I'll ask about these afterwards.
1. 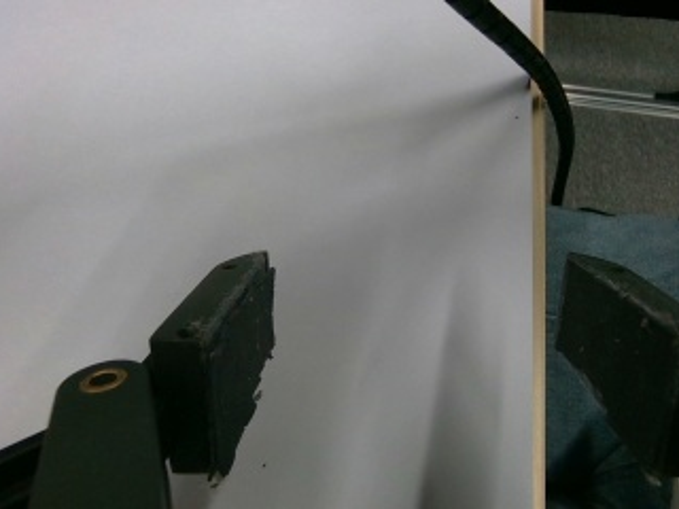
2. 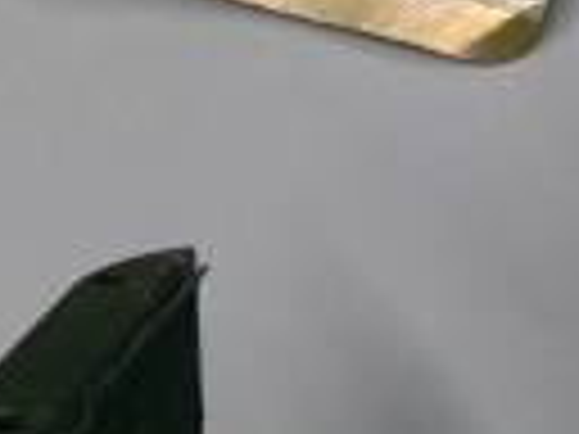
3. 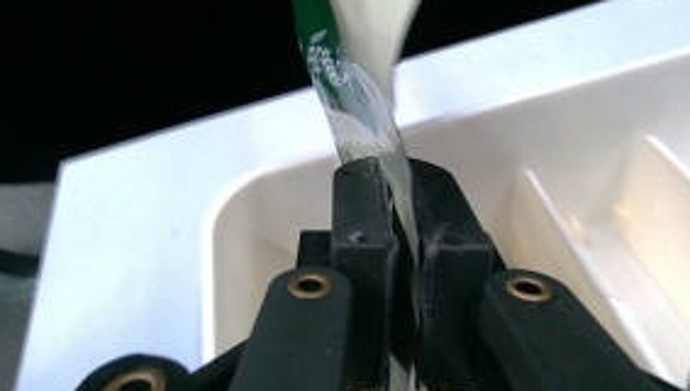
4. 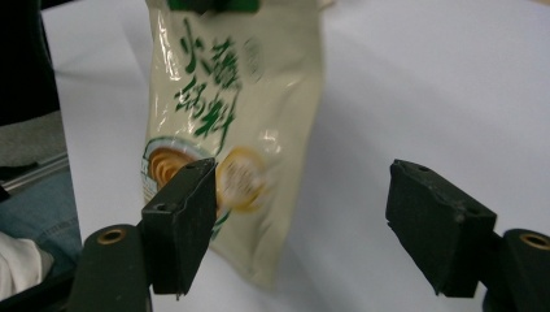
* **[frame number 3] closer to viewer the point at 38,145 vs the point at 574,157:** point at 574,157
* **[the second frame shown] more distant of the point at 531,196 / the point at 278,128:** point at 278,128
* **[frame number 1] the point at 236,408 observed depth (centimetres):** 8.2
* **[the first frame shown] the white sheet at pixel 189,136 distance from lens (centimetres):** 22.4
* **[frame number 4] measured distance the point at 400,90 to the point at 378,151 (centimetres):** 7.5
